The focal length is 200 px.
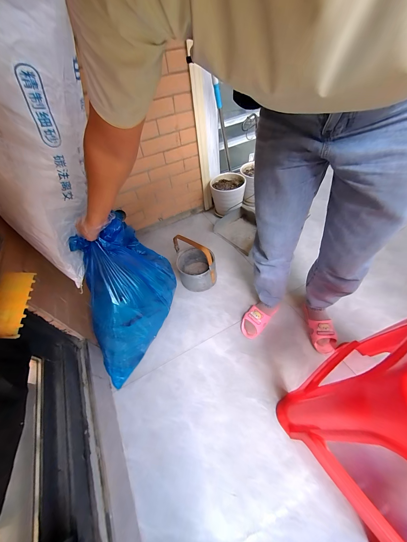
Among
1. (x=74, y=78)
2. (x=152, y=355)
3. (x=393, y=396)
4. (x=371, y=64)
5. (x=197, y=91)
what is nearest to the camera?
(x=371, y=64)

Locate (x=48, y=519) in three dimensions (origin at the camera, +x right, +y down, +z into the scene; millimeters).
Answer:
(-319, 514, 417)

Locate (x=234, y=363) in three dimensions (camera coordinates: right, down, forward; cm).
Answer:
(11.5, 34.8, 75.9)

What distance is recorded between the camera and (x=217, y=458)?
595 mm

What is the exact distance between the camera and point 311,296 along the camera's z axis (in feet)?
2.434

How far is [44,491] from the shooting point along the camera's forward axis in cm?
44.4

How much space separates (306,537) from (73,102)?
1175 mm

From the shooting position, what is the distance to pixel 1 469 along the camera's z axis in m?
0.279

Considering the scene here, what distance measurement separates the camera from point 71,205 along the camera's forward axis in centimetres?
55.6

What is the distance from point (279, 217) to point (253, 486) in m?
0.727

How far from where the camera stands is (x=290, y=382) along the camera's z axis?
2.303 ft

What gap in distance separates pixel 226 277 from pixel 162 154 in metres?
0.714

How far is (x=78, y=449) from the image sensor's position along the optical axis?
1.696 feet

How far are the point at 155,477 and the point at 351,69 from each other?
0.897 meters

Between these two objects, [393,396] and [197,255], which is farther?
[197,255]

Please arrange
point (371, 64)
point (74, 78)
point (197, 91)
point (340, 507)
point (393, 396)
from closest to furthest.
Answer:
1. point (371, 64)
2. point (393, 396)
3. point (74, 78)
4. point (340, 507)
5. point (197, 91)

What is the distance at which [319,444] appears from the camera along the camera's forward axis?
478 millimetres

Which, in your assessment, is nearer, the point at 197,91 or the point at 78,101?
the point at 78,101

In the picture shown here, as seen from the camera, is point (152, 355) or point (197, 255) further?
point (197, 255)

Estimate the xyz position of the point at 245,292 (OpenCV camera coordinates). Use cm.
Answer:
(19.7, 10.2, 95.2)

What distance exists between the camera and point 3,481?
283mm

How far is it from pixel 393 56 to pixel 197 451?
854 mm

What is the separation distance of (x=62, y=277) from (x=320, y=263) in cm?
90.4
